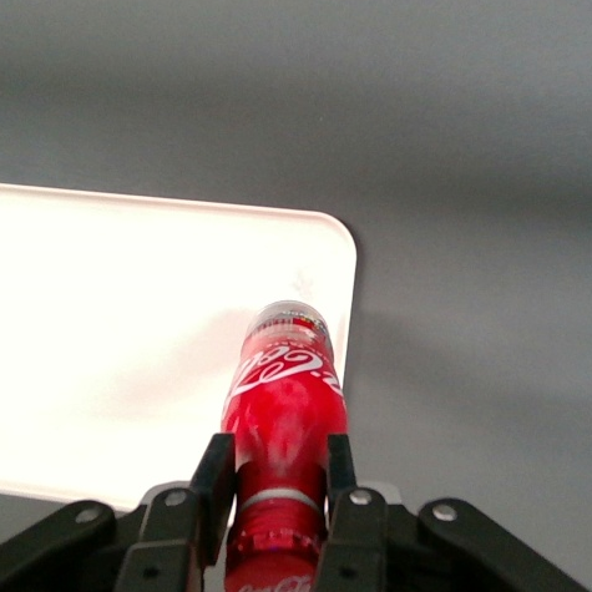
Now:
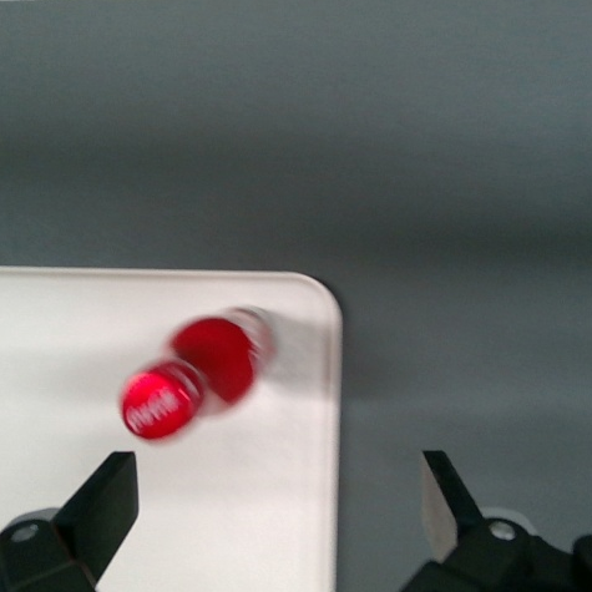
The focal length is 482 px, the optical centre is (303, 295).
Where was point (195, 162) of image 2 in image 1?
[235, 101]
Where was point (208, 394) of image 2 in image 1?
moved
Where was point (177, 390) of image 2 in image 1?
moved
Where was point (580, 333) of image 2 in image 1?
[581, 287]
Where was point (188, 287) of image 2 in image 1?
[222, 218]
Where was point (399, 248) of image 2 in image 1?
[420, 196]
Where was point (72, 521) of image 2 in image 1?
on the gripper
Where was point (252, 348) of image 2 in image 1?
moved
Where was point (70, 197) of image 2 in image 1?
[118, 127]
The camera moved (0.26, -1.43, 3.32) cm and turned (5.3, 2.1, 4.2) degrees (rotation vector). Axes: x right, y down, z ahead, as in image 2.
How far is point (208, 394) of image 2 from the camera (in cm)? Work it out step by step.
Same point in image 1: it moved, so can't triangulate
Depth by eye ≈ 23.4 cm
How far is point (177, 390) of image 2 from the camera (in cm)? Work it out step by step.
Same point in image 1: it moved, so can't triangulate
Depth by eye ≈ 21.2 cm
